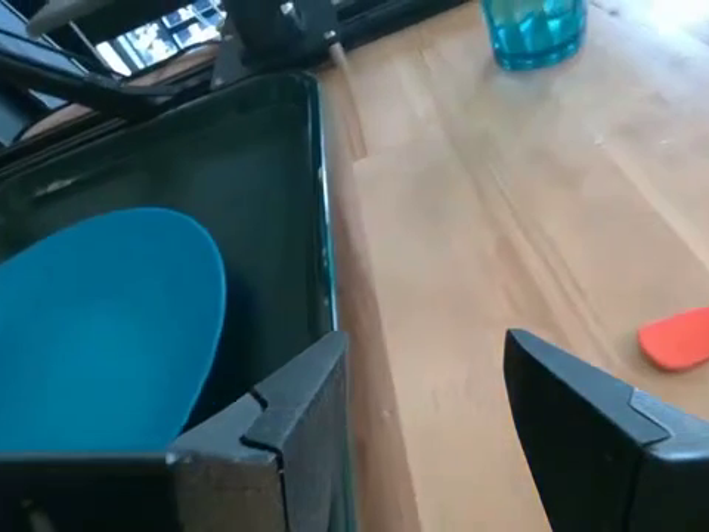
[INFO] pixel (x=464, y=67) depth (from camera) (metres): 0.350
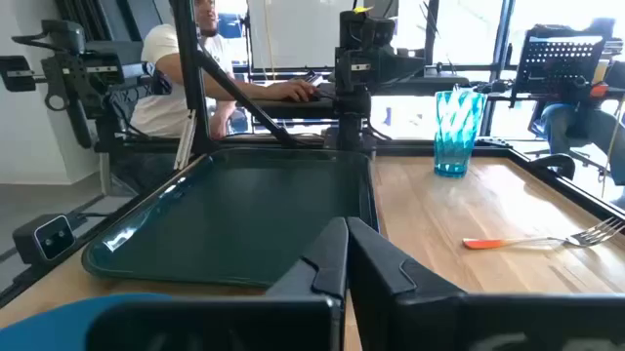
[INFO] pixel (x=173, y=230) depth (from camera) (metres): 0.444
